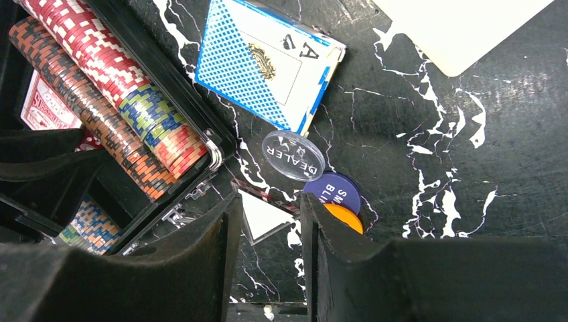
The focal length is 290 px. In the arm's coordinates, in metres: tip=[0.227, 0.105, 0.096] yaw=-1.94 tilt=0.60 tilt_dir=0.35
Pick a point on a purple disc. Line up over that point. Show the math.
Purple disc: at (334, 189)
Where the gripper would land: (311, 152)
Offset right in the image ≈ 0.016 m
Offset up in the image ≈ -0.035 m
Image right, in the arm's axes = (cos(yaw), sin(yaw)) = (cos(-1.94), sin(-1.94)) = (-0.361, -0.933)
Image up, in the arm's axes = (-sin(yaw), cos(yaw)) = (0.933, -0.361)
Move = offset right × image right + offset up × image up = 0.016 × (-0.361, -0.933) + (-0.035) × (0.933, -0.361) = (-0.038, -0.002) m
Target = tip + move = (0.227, 0.105) + (-0.038, -0.002) = (0.189, 0.103) m
Length of the move = √((-0.038)² + (-0.002)²) = 0.038 m
Lined up before the move (within 0.02 m)? 0.038 ≥ 0.02, so no
